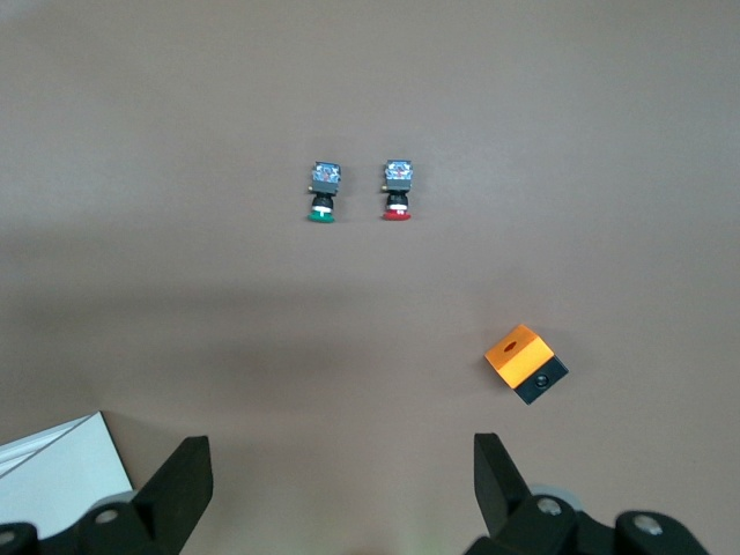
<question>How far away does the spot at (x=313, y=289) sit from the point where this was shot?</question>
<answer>65.4 cm, roughly.</answer>
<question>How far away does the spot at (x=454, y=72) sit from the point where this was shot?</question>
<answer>61.1 cm, roughly.</answer>
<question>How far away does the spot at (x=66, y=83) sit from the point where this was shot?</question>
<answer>62.2 cm, roughly.</answer>
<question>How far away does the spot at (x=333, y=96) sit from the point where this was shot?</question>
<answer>61.8 cm, roughly.</answer>
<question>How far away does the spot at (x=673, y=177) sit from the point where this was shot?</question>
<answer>62.3 cm, roughly.</answer>
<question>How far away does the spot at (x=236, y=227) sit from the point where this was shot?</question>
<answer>64.4 cm, roughly.</answer>
